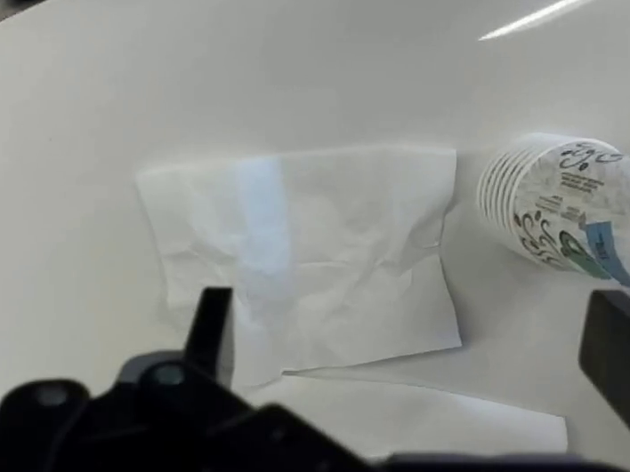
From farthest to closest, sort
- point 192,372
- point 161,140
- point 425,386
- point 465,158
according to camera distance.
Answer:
1. point 425,386
2. point 465,158
3. point 161,140
4. point 192,372

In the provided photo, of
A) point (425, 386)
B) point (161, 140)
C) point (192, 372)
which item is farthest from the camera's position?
point (425, 386)

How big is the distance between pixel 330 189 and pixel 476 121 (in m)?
0.116

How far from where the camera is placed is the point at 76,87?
0.433 meters

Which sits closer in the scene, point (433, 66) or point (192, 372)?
point (192, 372)

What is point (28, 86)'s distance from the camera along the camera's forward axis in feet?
1.408

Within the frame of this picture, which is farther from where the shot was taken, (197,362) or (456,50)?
(456,50)

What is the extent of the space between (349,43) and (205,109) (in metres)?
0.109

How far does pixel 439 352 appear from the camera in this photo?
0.512 m

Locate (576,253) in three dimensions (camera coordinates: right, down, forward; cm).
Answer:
(14.8, 1.0, 37.8)

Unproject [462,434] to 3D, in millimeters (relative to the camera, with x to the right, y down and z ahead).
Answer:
(116, 158, 525)

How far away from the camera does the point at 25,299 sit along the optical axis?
458 millimetres

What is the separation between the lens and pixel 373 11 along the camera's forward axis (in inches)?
17.73

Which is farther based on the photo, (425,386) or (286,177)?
(425,386)

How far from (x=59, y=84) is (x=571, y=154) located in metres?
0.334

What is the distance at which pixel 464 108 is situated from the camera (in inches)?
18.61

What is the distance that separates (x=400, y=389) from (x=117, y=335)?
0.219 m

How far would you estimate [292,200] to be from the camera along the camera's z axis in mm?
465

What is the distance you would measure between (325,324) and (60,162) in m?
0.220

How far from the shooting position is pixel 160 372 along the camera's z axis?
11.3 centimetres

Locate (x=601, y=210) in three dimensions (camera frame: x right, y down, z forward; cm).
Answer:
(15.0, -1.4, 35.2)

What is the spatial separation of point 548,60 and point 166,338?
341 millimetres

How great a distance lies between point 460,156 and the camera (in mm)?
480
